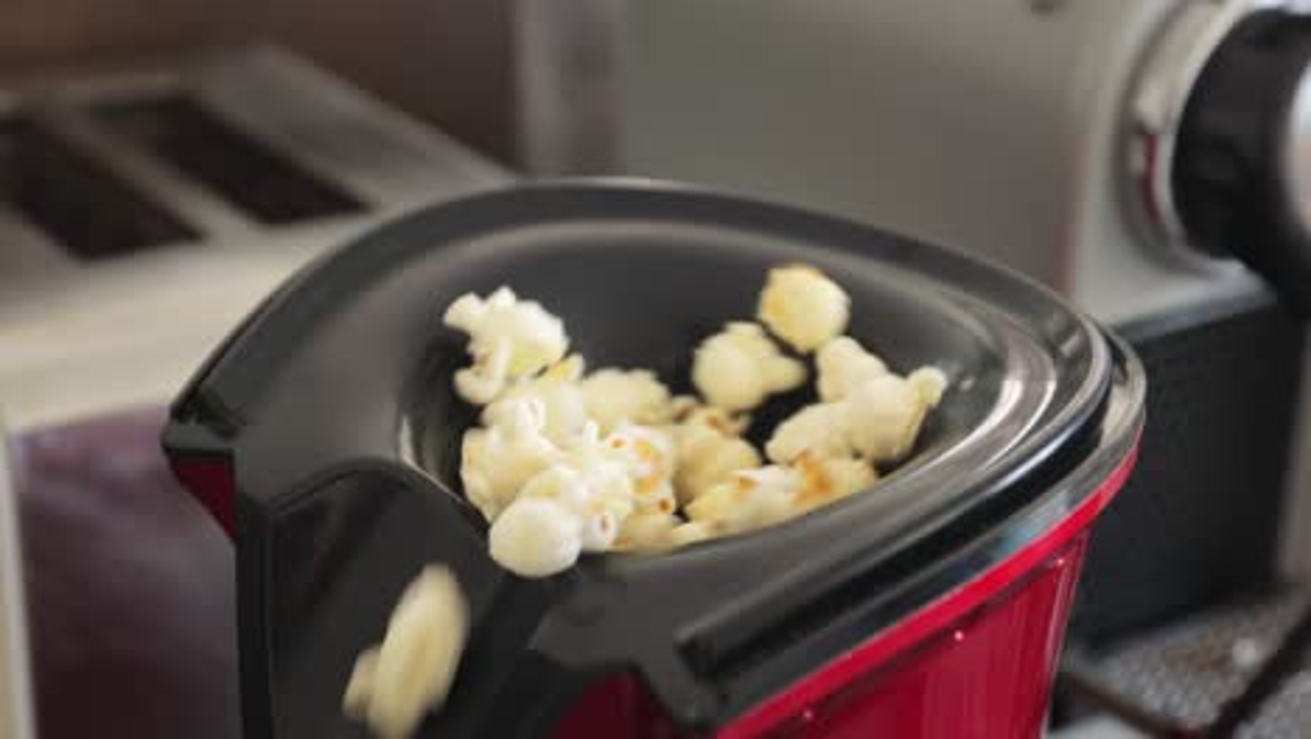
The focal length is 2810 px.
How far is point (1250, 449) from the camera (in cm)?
73.0
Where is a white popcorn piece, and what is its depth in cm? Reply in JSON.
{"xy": [511, 331], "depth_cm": 56.2}
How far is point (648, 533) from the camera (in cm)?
51.9
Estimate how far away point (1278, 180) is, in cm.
64.1
